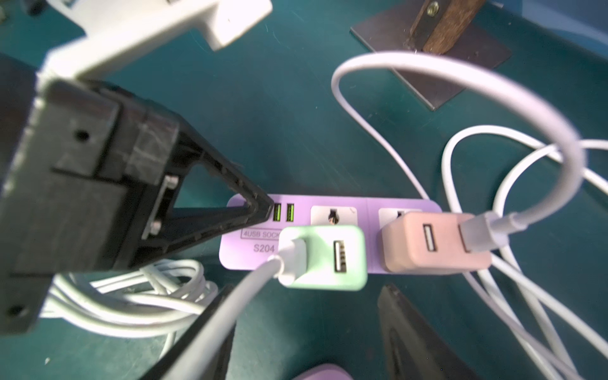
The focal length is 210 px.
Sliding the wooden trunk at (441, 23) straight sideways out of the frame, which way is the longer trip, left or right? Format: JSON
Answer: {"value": "left"}
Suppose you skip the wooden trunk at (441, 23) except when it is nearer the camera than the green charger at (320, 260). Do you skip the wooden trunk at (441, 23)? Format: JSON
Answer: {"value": "yes"}
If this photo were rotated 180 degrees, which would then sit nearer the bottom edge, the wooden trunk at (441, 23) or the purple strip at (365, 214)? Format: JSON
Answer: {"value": "the wooden trunk"}
